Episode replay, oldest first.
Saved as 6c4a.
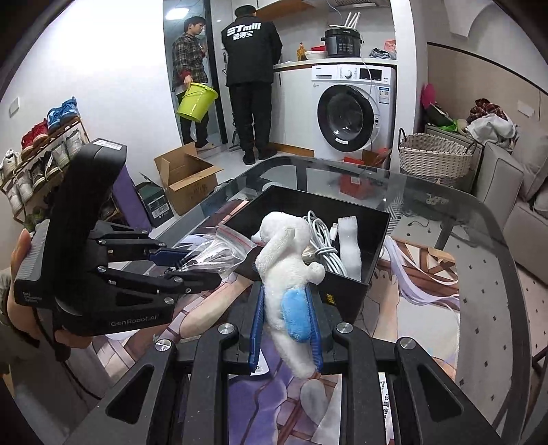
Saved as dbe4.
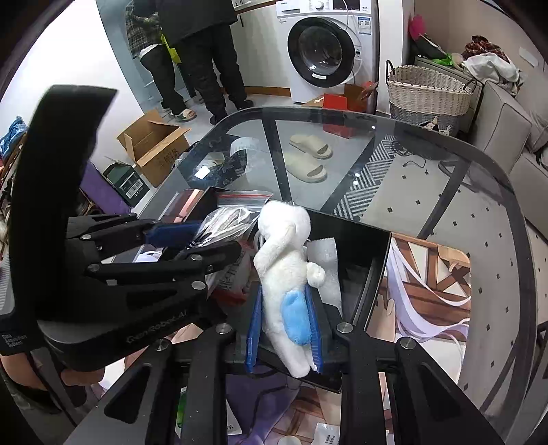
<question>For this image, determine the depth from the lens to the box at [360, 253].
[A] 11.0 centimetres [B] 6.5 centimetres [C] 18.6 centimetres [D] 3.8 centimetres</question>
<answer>C</answer>
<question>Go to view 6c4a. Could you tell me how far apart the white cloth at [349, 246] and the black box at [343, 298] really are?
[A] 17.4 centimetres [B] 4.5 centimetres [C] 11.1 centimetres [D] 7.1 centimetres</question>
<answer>D</answer>
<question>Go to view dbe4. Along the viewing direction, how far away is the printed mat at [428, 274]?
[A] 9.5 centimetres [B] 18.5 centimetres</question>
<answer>B</answer>
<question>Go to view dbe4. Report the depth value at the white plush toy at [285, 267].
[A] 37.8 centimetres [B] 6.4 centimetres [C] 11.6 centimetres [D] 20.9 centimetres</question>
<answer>C</answer>
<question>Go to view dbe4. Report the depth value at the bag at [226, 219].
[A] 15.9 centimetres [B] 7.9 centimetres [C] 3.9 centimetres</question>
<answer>A</answer>
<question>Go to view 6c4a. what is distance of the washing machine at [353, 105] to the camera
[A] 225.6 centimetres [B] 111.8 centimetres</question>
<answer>B</answer>
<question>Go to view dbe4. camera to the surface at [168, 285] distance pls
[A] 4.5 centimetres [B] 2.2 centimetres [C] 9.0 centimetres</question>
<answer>C</answer>
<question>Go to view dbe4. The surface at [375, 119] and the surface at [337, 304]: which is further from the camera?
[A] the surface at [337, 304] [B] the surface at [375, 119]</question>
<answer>B</answer>
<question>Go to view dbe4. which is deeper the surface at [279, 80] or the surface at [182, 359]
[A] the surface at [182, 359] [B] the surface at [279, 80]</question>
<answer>B</answer>
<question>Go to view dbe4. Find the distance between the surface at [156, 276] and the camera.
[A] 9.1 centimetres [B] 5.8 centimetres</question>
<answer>A</answer>
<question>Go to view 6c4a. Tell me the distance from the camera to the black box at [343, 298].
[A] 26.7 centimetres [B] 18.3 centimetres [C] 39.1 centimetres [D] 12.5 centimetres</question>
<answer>B</answer>
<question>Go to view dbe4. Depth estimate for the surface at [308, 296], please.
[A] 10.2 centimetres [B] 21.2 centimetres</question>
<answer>A</answer>
